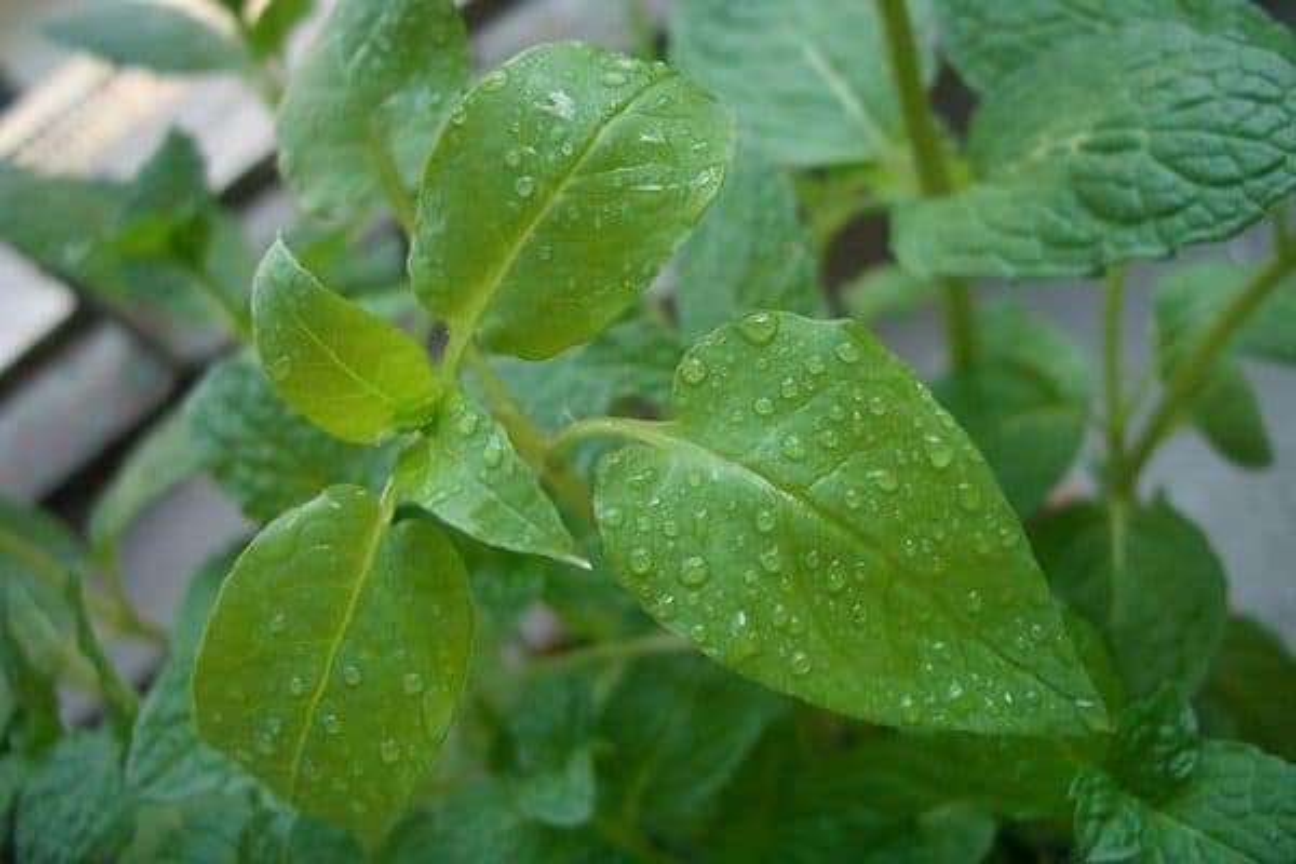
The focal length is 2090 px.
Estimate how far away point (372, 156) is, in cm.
23.6
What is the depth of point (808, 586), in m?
0.190
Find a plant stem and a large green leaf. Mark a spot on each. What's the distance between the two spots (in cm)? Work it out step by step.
Plant stem: pixel (1202, 363), depth ≈ 28.9 cm
Large green leaf: pixel (839, 538), depth ≈ 19.1 cm
Offset across the image ≈ 6.2 cm
Depth offset = 28.9 − 19.1 = 9.8 cm
Straight-line distance = √(offset across the image² + depth offset²) = √(6.2² + 9.8²) = 11.6 cm
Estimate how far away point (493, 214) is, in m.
0.202
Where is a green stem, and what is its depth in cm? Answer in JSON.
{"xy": [1113, 368], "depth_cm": 30.9}
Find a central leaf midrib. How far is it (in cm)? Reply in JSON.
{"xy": [543, 212], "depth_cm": 20.1}
